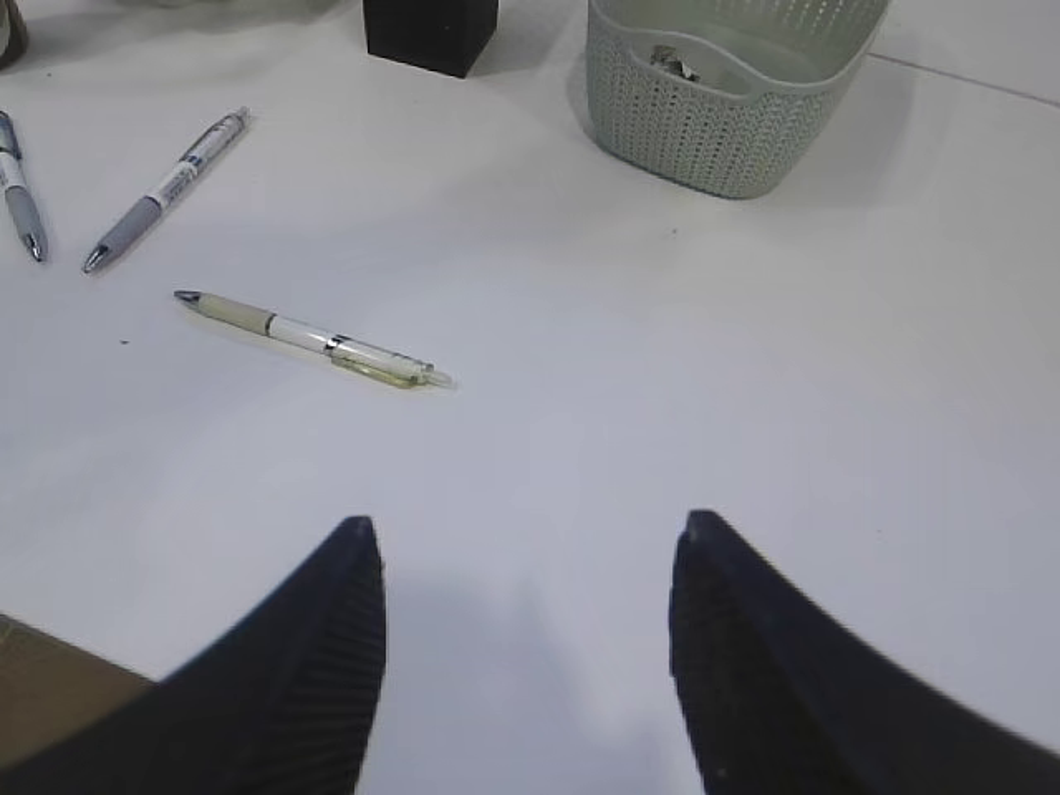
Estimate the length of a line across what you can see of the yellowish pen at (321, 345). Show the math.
Actual span ≈ 14.8 cm
Endpoints: (176, 298), (448, 386)
Span in the image = sqrt((448 - 176)^2 + (386 - 298)^2) = 286 px
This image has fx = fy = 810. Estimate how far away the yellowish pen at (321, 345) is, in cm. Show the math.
Depth = focal length * actual span / span in the image = 810 * 14.8 / 286 = 41.9 cm
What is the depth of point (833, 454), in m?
0.40
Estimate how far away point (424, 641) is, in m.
0.33
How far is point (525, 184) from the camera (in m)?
0.50
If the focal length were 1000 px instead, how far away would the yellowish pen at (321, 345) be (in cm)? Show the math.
Depth = focal length * actual span / span in the image = 1000 * 14.8 / 286 = 51.7 cm
